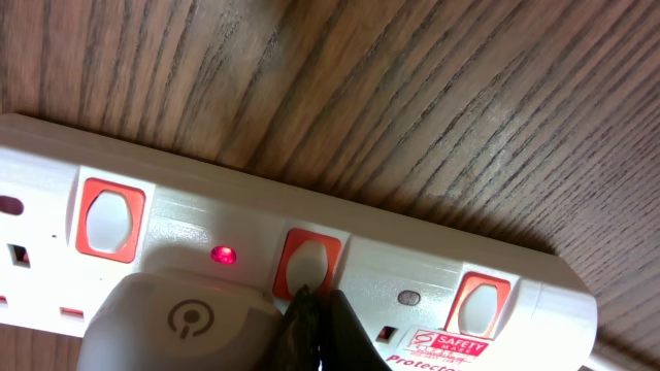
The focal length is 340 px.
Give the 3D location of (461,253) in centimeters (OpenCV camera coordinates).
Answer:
(4.1, 2.1, 10.2)

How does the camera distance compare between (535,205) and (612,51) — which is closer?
(612,51)

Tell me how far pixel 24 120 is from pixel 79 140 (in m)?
0.02

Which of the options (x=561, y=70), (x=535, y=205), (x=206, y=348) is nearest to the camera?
(x=206, y=348)

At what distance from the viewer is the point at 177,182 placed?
90 millimetres

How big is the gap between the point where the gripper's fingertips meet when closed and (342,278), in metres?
0.009

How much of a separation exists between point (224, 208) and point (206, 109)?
30mm

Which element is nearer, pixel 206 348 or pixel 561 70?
pixel 206 348

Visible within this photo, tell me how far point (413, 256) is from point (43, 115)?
115mm

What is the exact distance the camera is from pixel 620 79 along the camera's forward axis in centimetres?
8.9

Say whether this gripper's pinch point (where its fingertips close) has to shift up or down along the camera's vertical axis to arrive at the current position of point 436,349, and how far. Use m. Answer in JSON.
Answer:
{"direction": "down", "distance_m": 0.019}

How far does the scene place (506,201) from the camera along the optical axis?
110 millimetres

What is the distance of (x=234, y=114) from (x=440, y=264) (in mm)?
74

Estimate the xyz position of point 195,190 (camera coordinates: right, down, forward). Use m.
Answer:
(-0.035, 0.002, 0.089)

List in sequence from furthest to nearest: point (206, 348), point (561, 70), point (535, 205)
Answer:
1. point (535, 205)
2. point (561, 70)
3. point (206, 348)

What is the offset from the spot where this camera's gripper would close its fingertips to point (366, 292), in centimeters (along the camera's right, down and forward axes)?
(1.2, -0.3, 0.3)

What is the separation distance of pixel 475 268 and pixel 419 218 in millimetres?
24

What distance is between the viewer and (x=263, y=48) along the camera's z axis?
8.7 centimetres

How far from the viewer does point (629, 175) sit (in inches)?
4.11

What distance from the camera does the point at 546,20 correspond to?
82mm

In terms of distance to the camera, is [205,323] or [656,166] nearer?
[205,323]

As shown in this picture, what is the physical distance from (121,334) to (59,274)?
1.73 inches

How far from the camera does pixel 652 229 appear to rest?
11.5 centimetres

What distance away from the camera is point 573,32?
84 mm

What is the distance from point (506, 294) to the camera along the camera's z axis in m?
0.10

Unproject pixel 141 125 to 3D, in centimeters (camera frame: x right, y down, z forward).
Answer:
(-5.5, -1.7, 9.8)

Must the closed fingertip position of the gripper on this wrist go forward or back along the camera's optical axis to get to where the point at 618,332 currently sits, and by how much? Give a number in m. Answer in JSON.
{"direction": "forward", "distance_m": 0.049}
